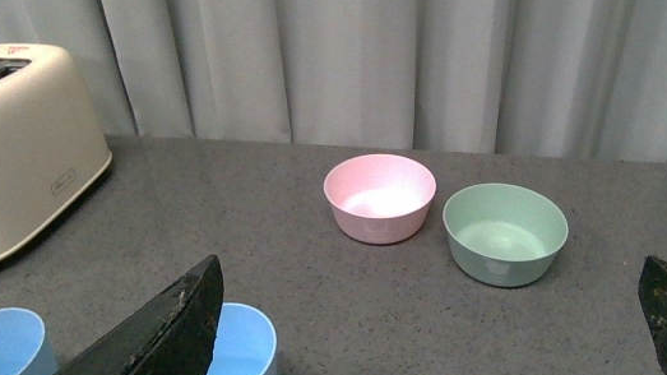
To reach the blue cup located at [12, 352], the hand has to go left.
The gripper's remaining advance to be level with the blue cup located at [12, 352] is 16.1 cm.
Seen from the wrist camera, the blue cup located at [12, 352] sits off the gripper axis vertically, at 22.9 cm down.
